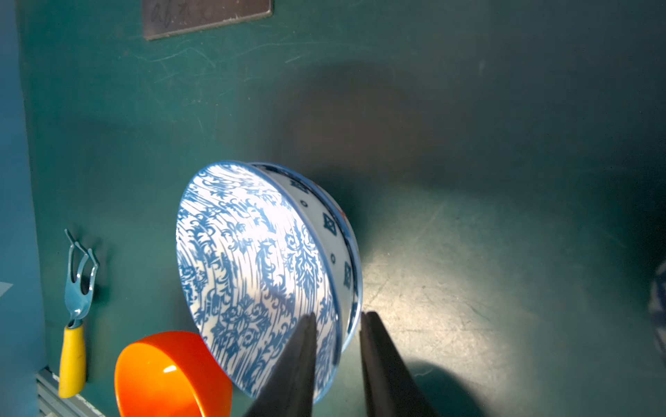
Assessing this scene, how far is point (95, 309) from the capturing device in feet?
1.027

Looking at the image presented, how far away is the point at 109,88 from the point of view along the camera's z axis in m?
0.255

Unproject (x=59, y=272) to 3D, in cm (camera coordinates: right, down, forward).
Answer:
(-39.6, 9.9, 33.9)

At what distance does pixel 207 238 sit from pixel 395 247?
126 mm

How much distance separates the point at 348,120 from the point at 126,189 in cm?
26.6

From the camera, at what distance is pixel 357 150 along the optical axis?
0.164m

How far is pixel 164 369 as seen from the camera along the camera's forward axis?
0.730 feet

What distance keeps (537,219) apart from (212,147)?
245mm

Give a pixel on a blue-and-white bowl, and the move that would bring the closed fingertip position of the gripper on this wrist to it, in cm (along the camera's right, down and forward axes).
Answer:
(252, 266), offset (-5.8, -1.0, 6.1)

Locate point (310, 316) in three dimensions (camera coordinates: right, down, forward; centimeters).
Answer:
(-0.8, 4.1, 8.9)

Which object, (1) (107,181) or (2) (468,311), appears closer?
(2) (468,311)

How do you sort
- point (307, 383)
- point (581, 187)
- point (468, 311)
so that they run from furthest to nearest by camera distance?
point (468, 311)
point (581, 187)
point (307, 383)

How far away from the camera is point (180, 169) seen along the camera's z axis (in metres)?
0.228

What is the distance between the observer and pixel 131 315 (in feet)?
0.930

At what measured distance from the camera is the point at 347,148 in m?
0.167

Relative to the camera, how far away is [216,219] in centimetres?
15.0

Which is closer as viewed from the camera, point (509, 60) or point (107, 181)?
point (509, 60)

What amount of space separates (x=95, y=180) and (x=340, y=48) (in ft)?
1.066
